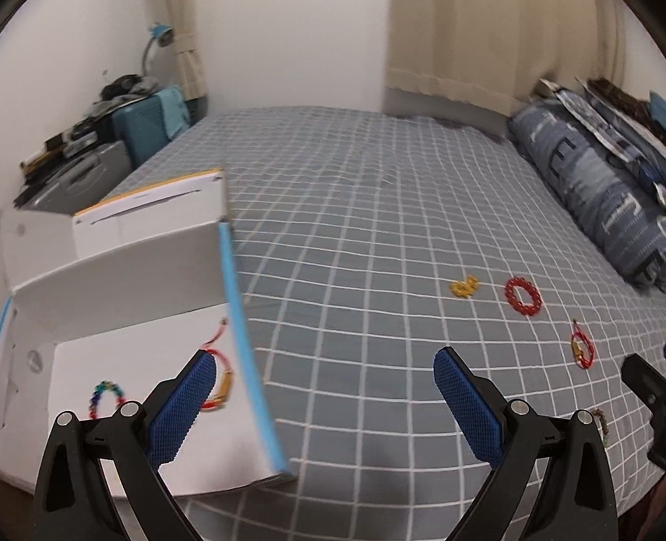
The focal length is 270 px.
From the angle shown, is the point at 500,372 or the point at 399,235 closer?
the point at 500,372

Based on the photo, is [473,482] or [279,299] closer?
[473,482]

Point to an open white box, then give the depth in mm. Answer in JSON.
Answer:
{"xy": [119, 299], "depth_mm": 250}

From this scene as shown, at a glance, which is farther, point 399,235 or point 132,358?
point 399,235

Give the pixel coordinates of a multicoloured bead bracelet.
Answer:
(104, 397)

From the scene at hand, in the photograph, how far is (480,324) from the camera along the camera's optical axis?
0.315 meters

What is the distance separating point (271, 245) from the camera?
419 millimetres

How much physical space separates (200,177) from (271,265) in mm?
232

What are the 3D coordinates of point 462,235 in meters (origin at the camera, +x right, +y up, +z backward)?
(0.250, 0.068, -0.477)

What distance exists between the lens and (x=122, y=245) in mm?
216

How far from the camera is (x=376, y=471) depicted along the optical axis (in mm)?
191

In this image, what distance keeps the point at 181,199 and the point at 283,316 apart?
30.6 cm

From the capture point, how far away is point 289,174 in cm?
65.2

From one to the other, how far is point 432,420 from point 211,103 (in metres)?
1.459

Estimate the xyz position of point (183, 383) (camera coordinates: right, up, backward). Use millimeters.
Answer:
(-52, -39, -78)

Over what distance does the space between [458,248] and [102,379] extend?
57.4cm

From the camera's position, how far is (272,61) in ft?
2.971

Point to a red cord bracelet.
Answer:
(220, 377)

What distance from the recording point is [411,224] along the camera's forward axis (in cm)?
49.4

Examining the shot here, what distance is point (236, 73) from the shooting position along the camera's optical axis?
3.097ft
